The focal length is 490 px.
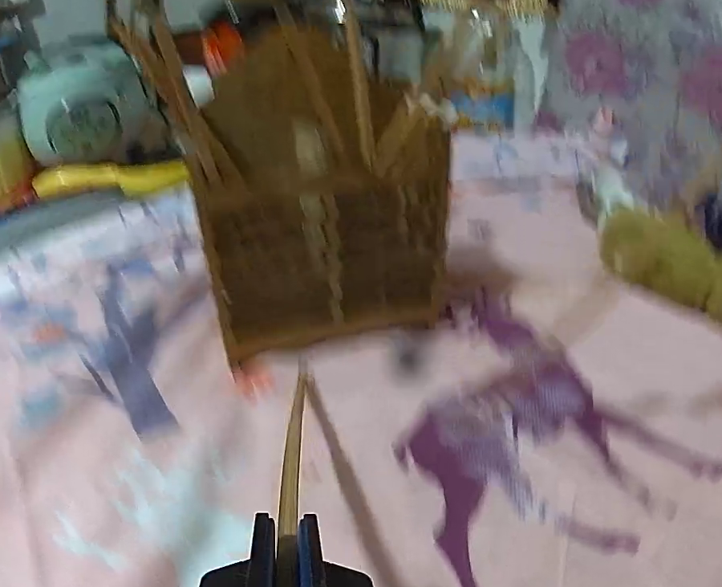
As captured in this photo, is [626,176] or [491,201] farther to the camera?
[626,176]

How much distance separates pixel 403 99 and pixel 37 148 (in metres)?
0.66

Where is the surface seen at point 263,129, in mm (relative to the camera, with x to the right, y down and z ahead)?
(-56, -103, 290)

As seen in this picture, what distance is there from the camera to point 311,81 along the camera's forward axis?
11.33 inches

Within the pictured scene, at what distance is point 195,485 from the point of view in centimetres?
21.1

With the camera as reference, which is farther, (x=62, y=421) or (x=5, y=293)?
(x=5, y=293)

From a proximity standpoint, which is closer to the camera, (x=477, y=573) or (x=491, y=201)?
(x=477, y=573)

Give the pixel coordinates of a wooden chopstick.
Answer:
(293, 453)

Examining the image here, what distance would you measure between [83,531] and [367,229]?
0.717 ft

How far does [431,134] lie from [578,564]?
238 millimetres

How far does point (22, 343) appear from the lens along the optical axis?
12.44 inches

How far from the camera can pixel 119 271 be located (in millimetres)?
403

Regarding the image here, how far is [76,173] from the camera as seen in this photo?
24.57 inches

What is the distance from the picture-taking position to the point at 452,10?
0.87 metres

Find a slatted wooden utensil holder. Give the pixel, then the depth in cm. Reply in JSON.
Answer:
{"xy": [333, 253], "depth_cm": 28.2}

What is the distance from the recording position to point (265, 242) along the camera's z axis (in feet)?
0.86

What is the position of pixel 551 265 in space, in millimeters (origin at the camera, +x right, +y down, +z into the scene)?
(166, -31, 411)

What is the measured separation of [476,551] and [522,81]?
0.81 m

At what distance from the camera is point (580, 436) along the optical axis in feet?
0.81
